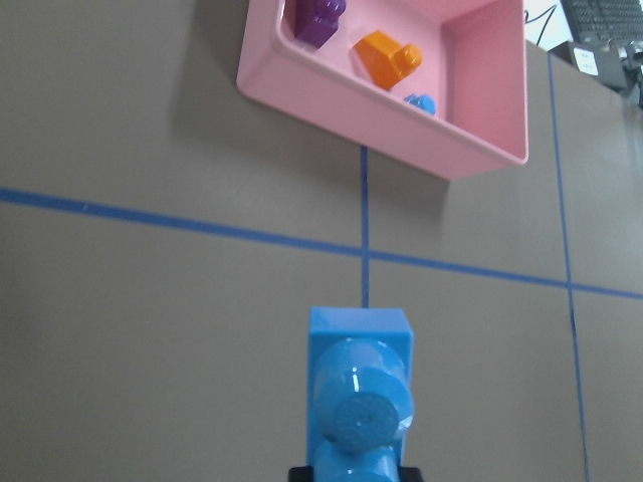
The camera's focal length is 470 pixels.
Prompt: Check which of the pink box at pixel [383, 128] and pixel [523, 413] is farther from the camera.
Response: pixel [523, 413]

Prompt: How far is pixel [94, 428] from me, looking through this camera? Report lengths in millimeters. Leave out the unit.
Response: 336

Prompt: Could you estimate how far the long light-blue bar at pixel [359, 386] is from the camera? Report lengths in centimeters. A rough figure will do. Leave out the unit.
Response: 13

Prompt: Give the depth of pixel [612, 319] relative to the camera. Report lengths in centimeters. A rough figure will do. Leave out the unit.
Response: 76

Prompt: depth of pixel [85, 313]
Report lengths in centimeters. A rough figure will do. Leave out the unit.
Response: 35

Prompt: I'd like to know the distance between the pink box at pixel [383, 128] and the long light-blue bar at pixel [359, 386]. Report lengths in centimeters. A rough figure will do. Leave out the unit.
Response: 39

